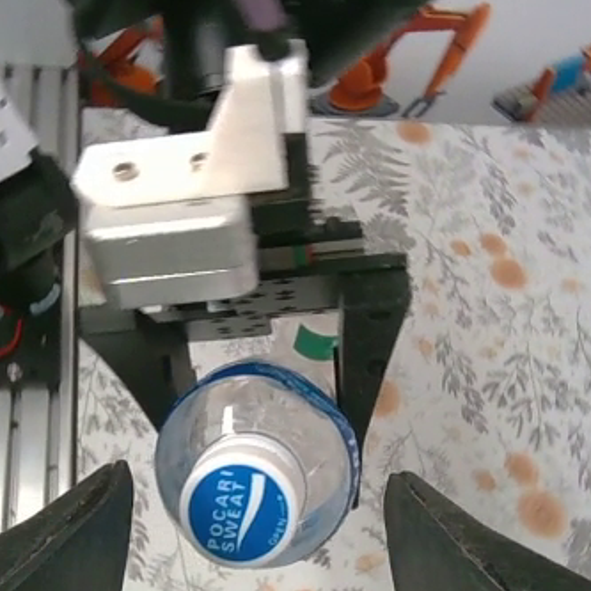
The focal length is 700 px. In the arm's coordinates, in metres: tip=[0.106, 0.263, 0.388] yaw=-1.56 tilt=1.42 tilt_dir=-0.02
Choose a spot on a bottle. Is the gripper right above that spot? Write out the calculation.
Bottle: pixel (256, 449)
Spot straight below the gripper: (244, 524)
Gap right in the picture ≈ 0.002 m
Gap up in the picture ≈ 0.018 m
Picture right, in the arm's axes = (cos(yaw), sin(yaw)) = (cos(-1.56), sin(-1.56)) = (0.011, -1.000)
Picture up, in the arm's axes = (-sin(yaw), cos(yaw)) = (1.000, 0.011)
Move = gap right · picture right + gap up · picture up = 0.002 · (0.011, -1.000) + 0.018 · (1.000, 0.011) = (0.018, -0.002) m
Goal = tip + move = (0.106, 0.263) + (0.018, -0.002) = (0.124, 0.261) m
Length of the move = √(0.018² + (-0.002)²) = 0.018 m
Lined up (within 0.02 m)? 0.018 < 0.02, so yes
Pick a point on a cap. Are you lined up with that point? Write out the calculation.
Cap: pixel (245, 490)
Spot straight below the gripper: (244, 524)
Gap right in the picture ≈ -0.001 m
Gap up in the picture ≈ 0.007 m
Picture right, in the arm's axes = (cos(yaw), sin(yaw)) = (cos(-1.56), sin(-1.56)) = (0.011, -1.000)
Picture up, in the arm's axes = (-sin(yaw), cos(yaw)) = (1.000, 0.011)
Move = gap right · picture right + gap up · picture up = -0.001 · (0.011, -1.000) + 0.007 · (1.000, 0.011) = (0.007, 0.001) m
Goal = tip + move = (0.106, 0.263) + (0.007, 0.001) = (0.113, 0.264) m
Length of the move = √(0.007² + 0.001²) = 0.007 m
Lined up (within 0.02 m)? 0.007 < 0.02, so yes
